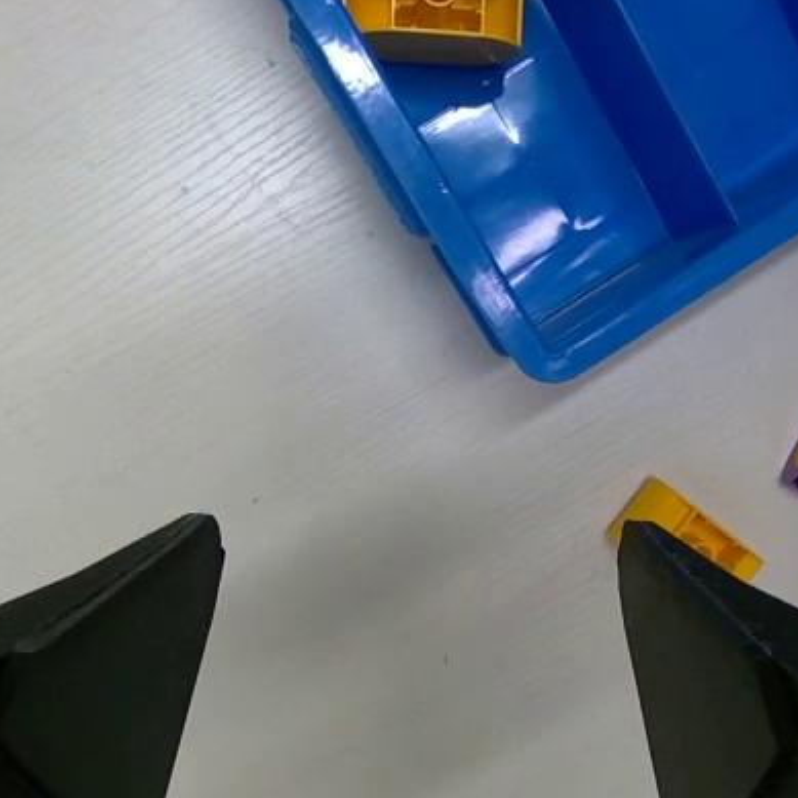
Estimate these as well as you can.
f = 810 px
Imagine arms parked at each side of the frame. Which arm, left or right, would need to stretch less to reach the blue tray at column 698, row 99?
right

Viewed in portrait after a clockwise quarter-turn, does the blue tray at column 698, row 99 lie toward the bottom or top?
bottom

